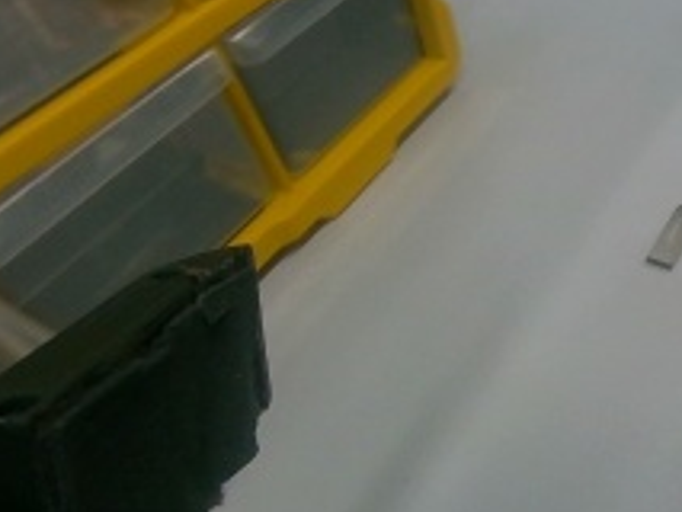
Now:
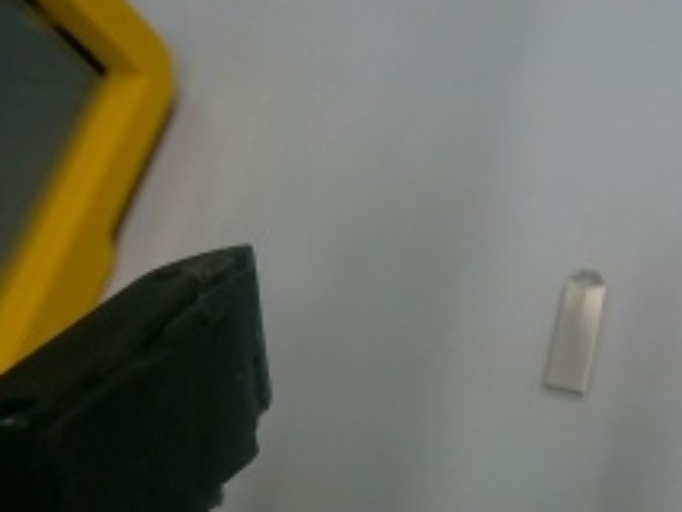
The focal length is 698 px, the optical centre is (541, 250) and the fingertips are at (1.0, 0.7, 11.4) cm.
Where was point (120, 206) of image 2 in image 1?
[405, 128]
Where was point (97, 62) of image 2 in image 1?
[423, 48]
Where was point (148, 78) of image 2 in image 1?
[446, 63]
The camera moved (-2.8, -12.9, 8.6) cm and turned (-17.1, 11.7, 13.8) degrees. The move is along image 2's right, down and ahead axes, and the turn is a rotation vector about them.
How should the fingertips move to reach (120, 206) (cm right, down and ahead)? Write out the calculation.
In image 1: (405, 128)
Lens distortion: small
Without the rotation = (405, 128) rotated by (17.1, -11.7, -13.8) degrees = (168, -59)
Disparity in y = -59 − 206 = -265 px
Pixels from centre = -59 − 250 = -309 px
Depth = (focal length × move down − pixels from centre × move ahead) / disparity = (698 × (-12.9) − (-309) × 8.6) / (-265) = (-9004.2 − (-2657.4)) / (-265) = -6346.8 / (-265) = 24.0 cm
Right of the camera ≈ -14.7 cm
Down from the camera ≈ -1.5 cm
From the fingertips = (right, down, depth) − fingertips = (-14.7, -1.5, 24.0) − (1.0, 0.7, 11.4) = (-15.7, -2.2, 12.6) cm
Between the fingers? no
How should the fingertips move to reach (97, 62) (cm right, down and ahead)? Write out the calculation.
In image 1: (423, 48)
Lens distortion: small
Without the rotation = (423, 48) rotated by (17.1, -11.7, -13.8) degrees = (154, -167)
Disparity in y = -167 − 62 = -229 px
Pixels from centre = -167 − 250 = -417 px
Depth = (focal length × move down − pixels from centre × move ahead) / disparity = (698 × (-12.9) − (-417) × 8.6) / (-229) = (-9004.2 − (-3586.2)) / (-229) = -5418 / (-229) = 23.7 cm
Right of the camera ≈ -15.3 cm
Down from the camera ≈ -6.4 cm
From the fingertips = (right, down, depth) − fingertips = (-15.3, -6.4, 23.7) − (1.0, 0.7, 11.4) = (-16.3, -7.1, 12.3) cm
Between the fingers? no
